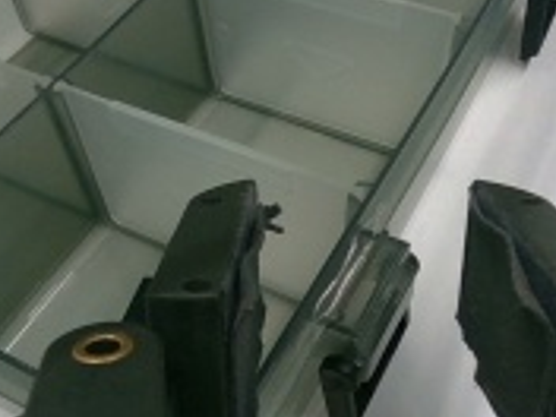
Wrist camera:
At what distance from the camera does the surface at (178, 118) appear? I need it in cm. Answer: 17.7cm, roughly.
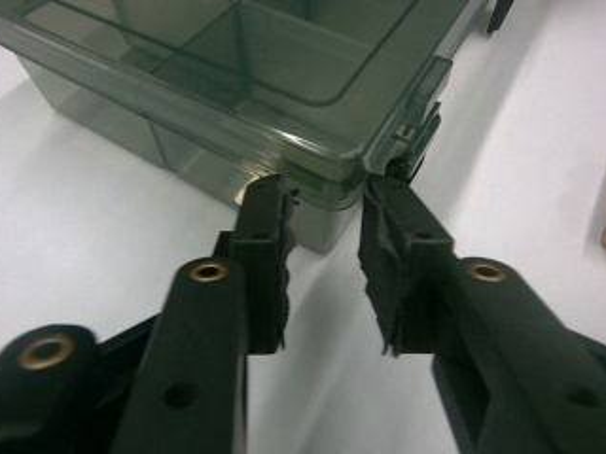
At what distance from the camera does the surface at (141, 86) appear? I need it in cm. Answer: 10.0cm, roughly.
